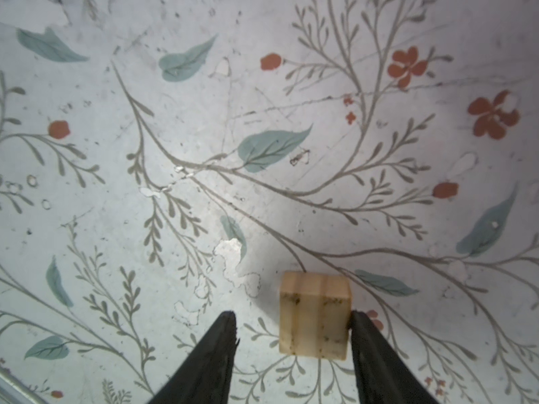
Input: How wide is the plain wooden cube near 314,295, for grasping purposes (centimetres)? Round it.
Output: 3 centimetres
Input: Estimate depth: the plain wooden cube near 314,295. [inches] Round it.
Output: 4 inches
